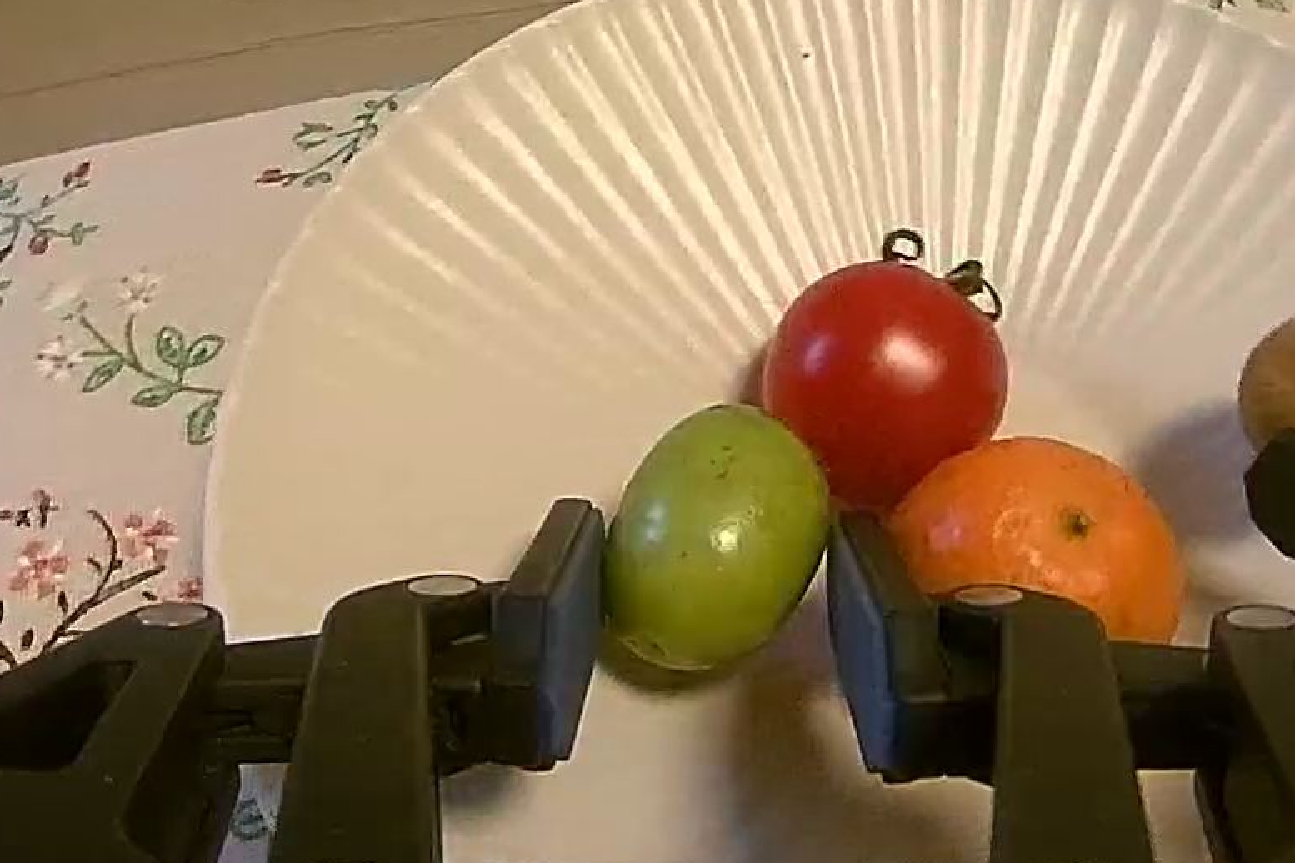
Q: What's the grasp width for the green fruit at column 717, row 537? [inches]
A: 1.0 inches
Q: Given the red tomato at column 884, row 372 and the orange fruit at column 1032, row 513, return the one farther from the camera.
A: the red tomato
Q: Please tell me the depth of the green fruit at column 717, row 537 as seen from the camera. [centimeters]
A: 14.2 centimeters
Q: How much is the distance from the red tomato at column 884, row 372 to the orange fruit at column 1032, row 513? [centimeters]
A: 3.4 centimeters
